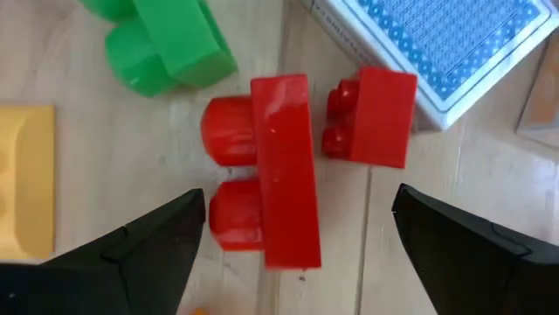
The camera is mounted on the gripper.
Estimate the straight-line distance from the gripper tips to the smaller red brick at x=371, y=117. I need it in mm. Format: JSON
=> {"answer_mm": 40}
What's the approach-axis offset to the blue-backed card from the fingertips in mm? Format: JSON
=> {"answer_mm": 17}
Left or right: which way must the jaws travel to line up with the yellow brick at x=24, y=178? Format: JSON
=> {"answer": "left"}
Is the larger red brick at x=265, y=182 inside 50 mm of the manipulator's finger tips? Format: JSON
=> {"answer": true}
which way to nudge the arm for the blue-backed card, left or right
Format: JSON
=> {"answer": "right"}
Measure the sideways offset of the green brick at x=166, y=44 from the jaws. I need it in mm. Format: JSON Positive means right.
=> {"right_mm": -46}
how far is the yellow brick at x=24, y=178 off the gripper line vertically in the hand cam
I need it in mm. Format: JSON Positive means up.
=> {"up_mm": 11}
